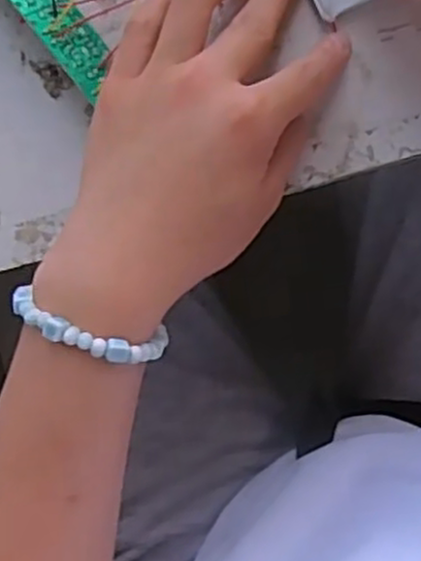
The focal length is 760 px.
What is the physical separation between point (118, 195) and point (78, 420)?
0.09 m

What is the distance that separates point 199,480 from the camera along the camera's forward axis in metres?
0.50

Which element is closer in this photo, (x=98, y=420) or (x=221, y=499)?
(x=98, y=420)

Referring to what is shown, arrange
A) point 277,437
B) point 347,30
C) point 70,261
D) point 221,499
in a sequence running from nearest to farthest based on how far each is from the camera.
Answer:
1. point 70,261
2. point 347,30
3. point 221,499
4. point 277,437

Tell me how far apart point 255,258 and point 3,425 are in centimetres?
28.8

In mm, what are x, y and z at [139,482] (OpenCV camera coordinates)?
(-45, 129, 491)

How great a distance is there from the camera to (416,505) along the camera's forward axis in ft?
1.20

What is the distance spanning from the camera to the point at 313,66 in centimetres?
31.7

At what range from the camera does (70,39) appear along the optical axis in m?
0.34

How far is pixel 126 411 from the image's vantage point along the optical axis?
0.33m

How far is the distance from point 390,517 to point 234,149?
19.6 centimetres

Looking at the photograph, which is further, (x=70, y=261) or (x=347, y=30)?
(x=347, y=30)

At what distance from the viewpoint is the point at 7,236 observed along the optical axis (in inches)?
14.24

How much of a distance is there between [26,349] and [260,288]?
29.0cm

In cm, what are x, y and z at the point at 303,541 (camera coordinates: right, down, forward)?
(4.5, 12.7, 37.1)

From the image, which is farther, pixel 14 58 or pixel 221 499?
pixel 221 499

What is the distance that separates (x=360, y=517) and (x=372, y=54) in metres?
0.23

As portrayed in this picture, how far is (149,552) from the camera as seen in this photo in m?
0.49

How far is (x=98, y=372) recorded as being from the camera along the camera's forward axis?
299 mm

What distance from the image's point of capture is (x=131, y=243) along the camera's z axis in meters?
0.29

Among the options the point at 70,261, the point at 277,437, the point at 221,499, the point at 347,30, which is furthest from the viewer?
the point at 277,437

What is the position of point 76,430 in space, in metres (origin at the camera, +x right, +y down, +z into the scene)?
(-0.053, 0.059, 0.305)
